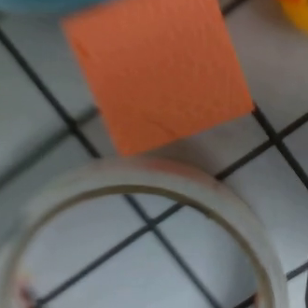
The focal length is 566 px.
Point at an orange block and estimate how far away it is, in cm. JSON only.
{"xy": [160, 59], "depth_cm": 14.3}
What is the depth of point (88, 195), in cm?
17.2
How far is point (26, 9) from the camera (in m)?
0.16
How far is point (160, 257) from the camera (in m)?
0.19
